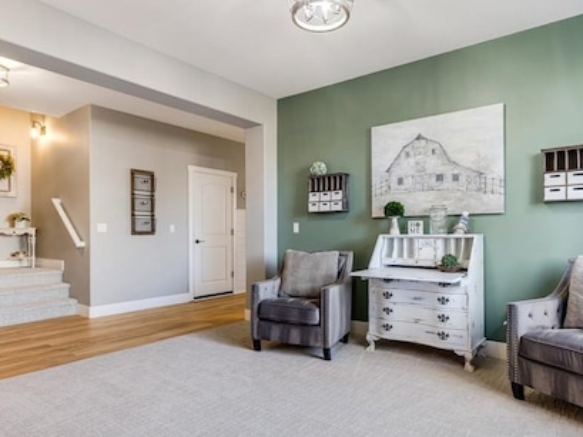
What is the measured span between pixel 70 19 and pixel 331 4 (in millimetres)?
2000

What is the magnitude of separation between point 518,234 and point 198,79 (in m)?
3.17

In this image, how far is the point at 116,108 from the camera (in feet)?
17.8

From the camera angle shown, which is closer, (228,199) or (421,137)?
(421,137)

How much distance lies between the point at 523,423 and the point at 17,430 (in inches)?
106

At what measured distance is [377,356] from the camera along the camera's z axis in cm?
330

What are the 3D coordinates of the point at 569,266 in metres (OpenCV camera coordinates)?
(1.94, 0.34, 2.74)

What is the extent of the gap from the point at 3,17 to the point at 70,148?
298 cm

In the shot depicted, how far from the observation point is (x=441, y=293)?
3066mm

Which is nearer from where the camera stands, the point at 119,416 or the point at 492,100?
the point at 119,416

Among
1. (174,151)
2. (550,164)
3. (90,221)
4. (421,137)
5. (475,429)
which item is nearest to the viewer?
(475,429)

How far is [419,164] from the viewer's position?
3730mm

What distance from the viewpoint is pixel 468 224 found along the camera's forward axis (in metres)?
3.44

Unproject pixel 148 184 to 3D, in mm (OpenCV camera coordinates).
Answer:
(-1985, -464, 5821)

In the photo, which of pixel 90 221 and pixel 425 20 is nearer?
pixel 425 20

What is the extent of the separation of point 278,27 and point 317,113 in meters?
1.41

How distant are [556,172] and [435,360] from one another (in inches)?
67.2

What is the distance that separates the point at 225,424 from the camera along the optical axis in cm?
215

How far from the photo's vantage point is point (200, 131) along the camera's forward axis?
6494 millimetres

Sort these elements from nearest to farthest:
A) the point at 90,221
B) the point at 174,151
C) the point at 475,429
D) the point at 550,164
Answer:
the point at 475,429 < the point at 550,164 < the point at 90,221 < the point at 174,151

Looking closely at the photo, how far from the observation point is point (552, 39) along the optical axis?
3.11m

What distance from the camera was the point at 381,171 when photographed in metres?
3.97

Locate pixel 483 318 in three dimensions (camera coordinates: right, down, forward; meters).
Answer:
(1.62, 0.84, 3.31)
